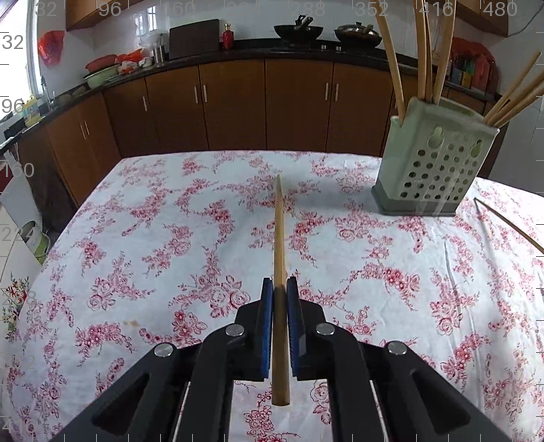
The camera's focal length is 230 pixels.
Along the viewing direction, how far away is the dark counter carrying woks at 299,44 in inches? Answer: The estimated depth of the dark counter carrying woks at 299,44 from the camera is 46.1 in.
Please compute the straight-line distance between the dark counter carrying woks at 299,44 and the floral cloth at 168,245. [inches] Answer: In the real scene, the dark counter carrying woks at 299,44 and the floral cloth at 168,245 are separated by 60.0 in, point to point.
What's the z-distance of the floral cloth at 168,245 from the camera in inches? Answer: The camera depth at the floral cloth at 168,245 is 9.0 in.
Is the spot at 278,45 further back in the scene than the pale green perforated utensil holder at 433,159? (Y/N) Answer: Y
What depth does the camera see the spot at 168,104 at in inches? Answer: From the viewpoint of this photo, the spot at 168,104 is 48.9 in away.
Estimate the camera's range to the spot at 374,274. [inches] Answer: The camera's distance to the spot at 374,274 comes out to 7.8 in.
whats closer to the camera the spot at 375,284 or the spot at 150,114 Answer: The spot at 375,284 and the spot at 150,114 differ in depth, and the closer of them is the spot at 375,284.
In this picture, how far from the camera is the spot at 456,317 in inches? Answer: Looking through the camera, the spot at 456,317 is about 6.1 in away.
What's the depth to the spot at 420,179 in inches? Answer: The estimated depth of the spot at 420,179 from the camera is 8.8 in.
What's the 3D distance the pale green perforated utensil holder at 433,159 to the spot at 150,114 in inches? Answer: Between the pale green perforated utensil holder at 433,159 and the spot at 150,114, the distance is 63.2 in.
